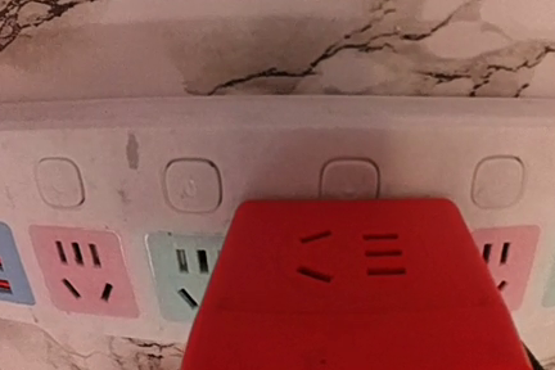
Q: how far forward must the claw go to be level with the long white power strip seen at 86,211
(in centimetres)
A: The axial distance from the jaws to the long white power strip seen at 86,211 is 3.2 centimetres.
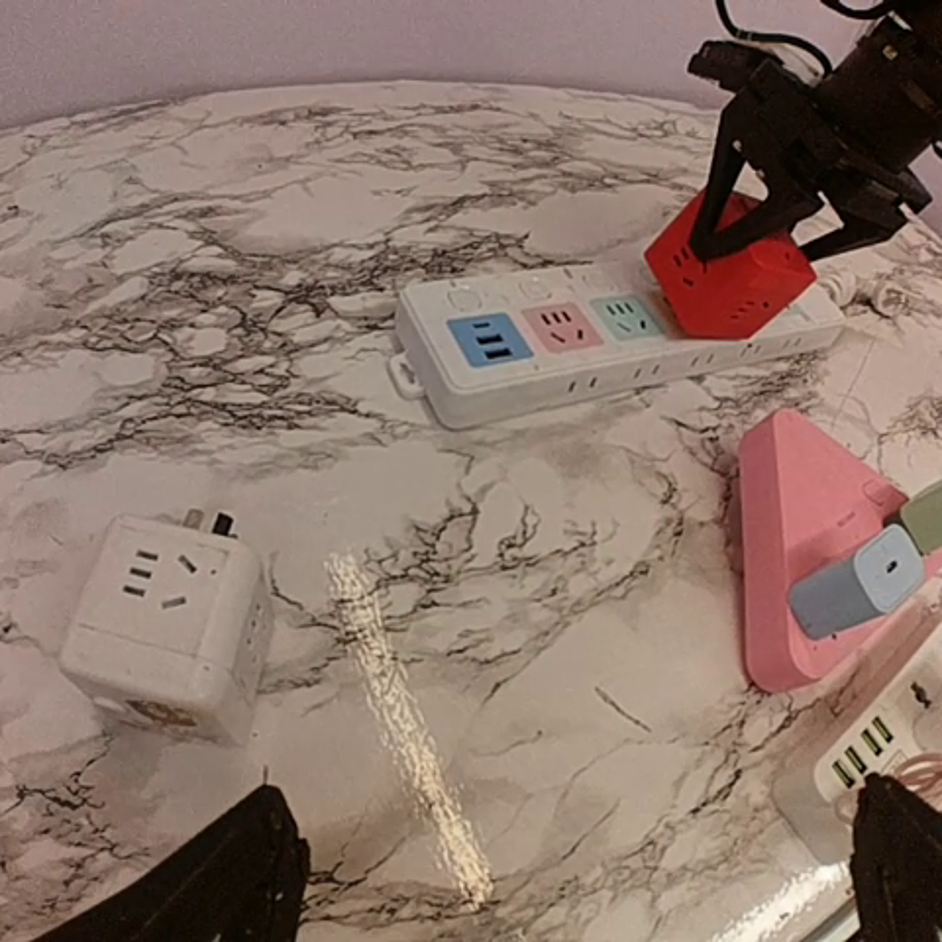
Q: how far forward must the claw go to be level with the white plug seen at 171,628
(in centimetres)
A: The axial distance from the jaws to the white plug seen at 171,628 is 7.3 centimetres.
